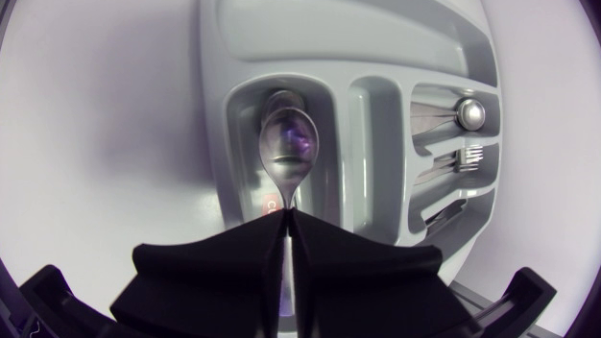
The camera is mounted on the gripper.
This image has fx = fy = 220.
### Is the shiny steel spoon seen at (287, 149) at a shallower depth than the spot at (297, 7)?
Yes

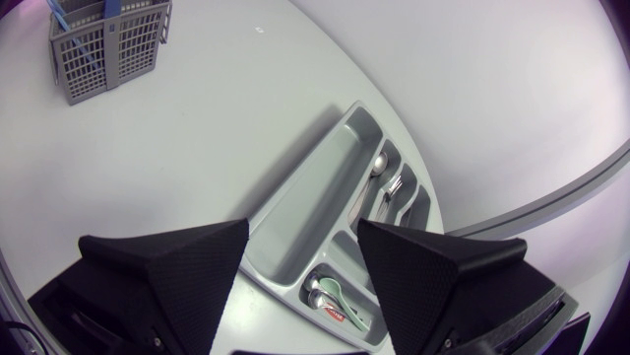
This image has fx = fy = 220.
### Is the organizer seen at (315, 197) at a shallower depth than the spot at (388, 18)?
Yes

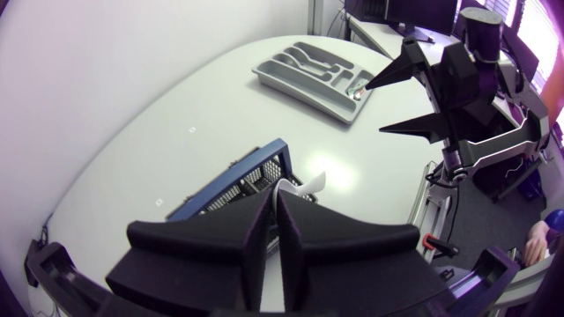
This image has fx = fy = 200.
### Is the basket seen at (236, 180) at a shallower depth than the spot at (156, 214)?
Yes

